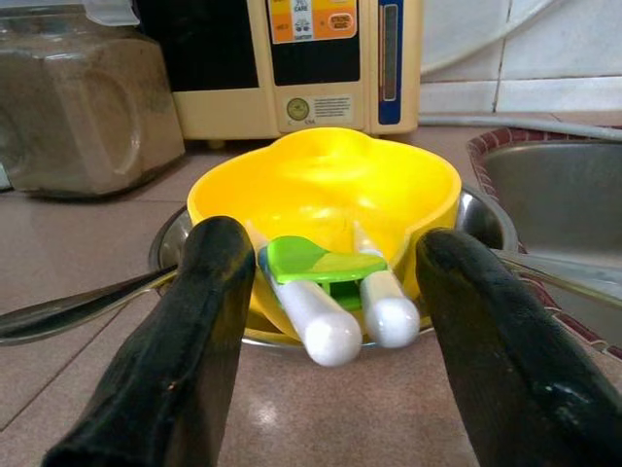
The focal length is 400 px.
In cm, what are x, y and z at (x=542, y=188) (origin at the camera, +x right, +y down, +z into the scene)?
(23.2, -4.6, 39.4)

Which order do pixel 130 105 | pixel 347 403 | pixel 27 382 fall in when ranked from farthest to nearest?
pixel 130 105 → pixel 27 382 → pixel 347 403

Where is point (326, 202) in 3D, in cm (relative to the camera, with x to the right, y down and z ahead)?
(0.7, -1.6, 21.3)

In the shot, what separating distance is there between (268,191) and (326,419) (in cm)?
11.5

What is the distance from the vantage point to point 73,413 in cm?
13.8

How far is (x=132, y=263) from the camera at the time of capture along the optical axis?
0.737 feet

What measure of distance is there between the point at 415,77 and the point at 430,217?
0.228 meters

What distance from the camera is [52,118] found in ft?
0.866

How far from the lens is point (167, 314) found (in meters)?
0.066

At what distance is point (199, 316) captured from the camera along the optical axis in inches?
2.60

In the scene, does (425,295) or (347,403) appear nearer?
(425,295)

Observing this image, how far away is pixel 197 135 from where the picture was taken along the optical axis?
0.363 m

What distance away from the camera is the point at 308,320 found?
0.071 m

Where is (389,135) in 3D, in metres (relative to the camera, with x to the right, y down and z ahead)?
(0.068, -0.086, 0.348)

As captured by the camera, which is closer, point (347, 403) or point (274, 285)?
point (274, 285)

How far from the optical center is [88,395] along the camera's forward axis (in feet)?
0.474

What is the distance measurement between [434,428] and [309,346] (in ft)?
0.253

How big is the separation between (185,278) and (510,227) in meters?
0.142

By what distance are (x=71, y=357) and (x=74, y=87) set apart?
0.599ft

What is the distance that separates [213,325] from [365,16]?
292 millimetres

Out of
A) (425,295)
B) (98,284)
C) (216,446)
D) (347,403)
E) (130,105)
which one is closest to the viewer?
(216,446)

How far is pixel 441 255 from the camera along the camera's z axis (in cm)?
9.2

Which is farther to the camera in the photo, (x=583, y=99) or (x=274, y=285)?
(x=583, y=99)
